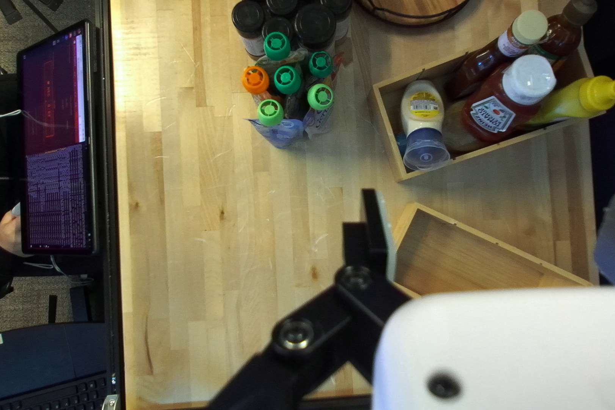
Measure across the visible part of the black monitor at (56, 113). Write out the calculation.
True size ≈ 35.3 cm
Opposite edges: (55, 36), (58, 253)
Size in pixels = √((58 − 55)² + (253 − 36)²) = 217 px
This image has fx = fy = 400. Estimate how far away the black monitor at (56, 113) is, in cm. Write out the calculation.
Depth = focal length × true size ÷ size in pixels = 400 × 35.3 ÷ 217 = 65.1 cm
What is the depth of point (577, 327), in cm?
7.2
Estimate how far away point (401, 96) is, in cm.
63.2
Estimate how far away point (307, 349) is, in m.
0.091
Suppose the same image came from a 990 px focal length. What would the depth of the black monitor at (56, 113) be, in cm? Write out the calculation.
Depth = focal length × true size ÷ size in pixels = 990 × 35.3 ÷ 217 = 161.0 cm
